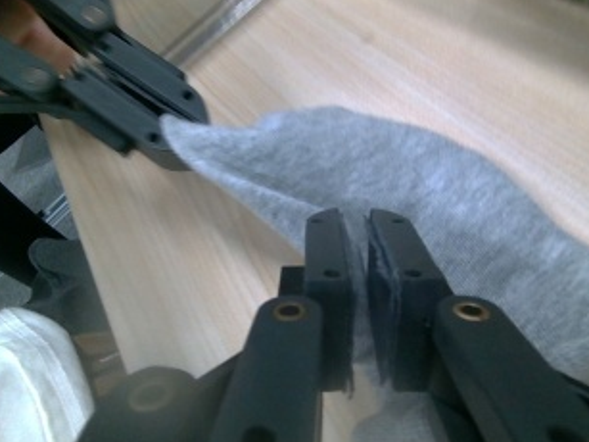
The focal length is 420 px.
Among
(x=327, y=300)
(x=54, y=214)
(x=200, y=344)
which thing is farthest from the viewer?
(x=54, y=214)

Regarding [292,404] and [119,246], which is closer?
[292,404]

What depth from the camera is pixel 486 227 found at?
9.6 cm

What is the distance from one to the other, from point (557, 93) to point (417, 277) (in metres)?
0.096

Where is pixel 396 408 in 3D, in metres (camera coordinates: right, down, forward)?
(0.023, 0.042, 0.092)

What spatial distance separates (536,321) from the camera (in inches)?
3.38

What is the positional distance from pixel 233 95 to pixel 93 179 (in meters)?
0.080

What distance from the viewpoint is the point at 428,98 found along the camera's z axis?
14.5 centimetres

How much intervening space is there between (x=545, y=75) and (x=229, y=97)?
127 millimetres

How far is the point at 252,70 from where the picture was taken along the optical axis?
193 mm

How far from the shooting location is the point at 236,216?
0.523 feet

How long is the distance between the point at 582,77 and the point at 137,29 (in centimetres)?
23.5

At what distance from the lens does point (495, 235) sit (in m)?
0.095

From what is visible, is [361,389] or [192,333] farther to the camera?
[192,333]

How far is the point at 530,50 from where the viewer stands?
136mm

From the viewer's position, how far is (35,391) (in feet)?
0.684

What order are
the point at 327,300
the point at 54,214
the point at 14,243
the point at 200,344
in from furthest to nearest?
the point at 54,214 → the point at 14,243 → the point at 200,344 → the point at 327,300

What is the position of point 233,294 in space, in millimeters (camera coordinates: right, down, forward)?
(-21, 25, 145)

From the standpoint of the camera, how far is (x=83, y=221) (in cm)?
19.5

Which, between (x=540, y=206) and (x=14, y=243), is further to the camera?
(x=14, y=243)

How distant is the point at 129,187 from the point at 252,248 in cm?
7.8

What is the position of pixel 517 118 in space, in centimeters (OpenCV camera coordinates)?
(7.1, -3.3, 12.8)

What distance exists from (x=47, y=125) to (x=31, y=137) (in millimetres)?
1553
